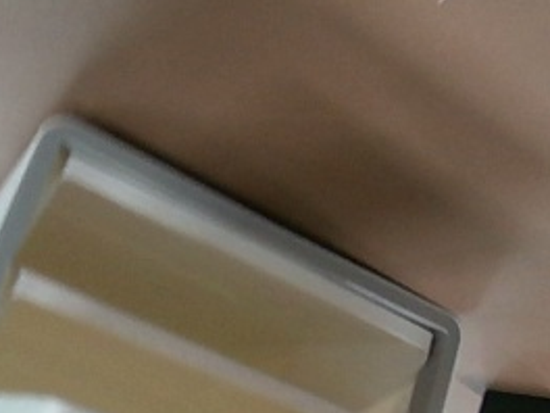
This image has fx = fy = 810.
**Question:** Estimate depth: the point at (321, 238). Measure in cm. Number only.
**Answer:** 46.9

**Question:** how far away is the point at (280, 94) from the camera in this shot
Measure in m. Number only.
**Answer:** 0.341

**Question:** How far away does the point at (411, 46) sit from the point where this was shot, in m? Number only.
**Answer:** 0.283

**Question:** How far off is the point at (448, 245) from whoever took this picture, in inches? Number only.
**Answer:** 16.5

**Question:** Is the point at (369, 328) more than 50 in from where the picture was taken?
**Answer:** no

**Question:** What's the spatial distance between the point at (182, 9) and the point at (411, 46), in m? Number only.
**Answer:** 0.087

